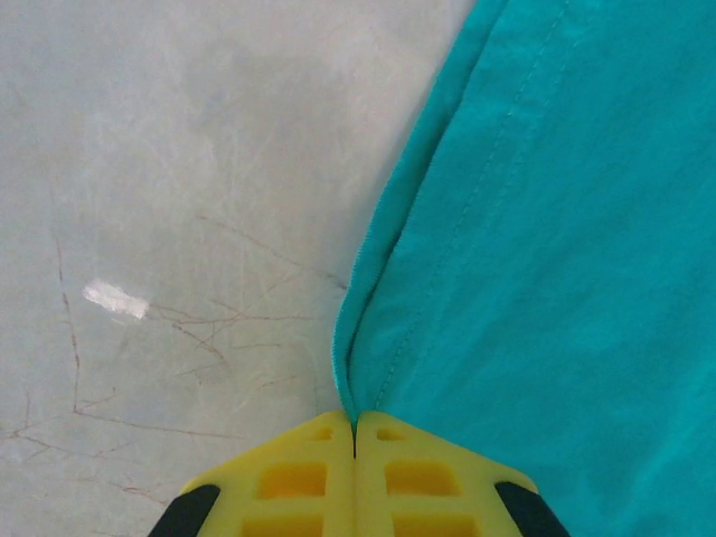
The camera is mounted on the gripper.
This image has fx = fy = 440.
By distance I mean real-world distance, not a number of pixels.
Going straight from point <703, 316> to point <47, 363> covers 0.160 m.
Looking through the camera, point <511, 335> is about 0.107 m away.
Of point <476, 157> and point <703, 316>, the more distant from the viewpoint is point <703, 316>.
